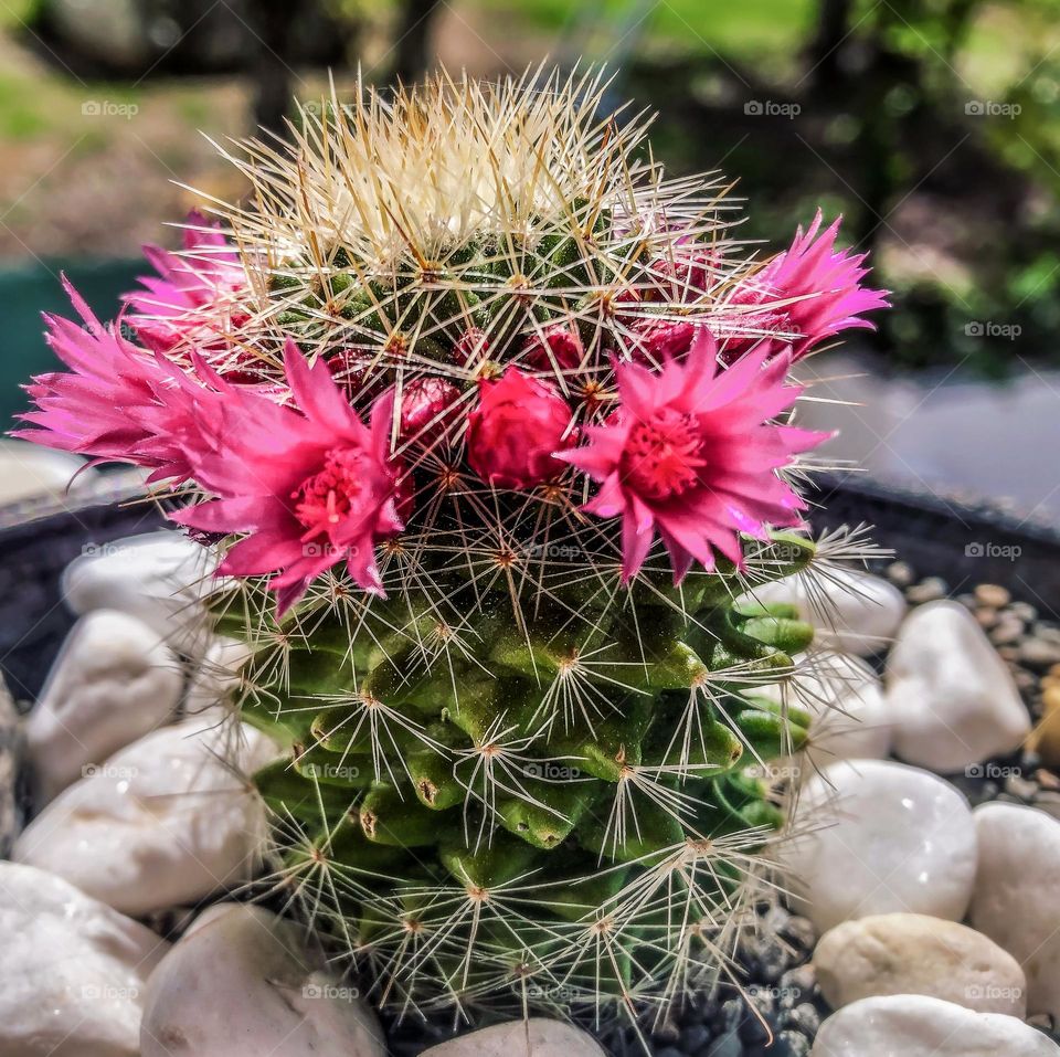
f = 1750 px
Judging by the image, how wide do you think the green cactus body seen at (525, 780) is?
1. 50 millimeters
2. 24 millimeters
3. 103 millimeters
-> 1.
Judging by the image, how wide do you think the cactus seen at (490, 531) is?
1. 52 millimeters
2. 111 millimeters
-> 1.
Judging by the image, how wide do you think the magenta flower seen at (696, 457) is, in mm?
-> 19 millimeters
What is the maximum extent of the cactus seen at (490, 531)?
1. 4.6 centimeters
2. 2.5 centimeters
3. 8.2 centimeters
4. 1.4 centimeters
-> 3.
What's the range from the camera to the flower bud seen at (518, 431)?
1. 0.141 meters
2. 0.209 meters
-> 1.
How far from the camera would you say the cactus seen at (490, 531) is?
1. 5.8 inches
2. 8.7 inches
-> 1.
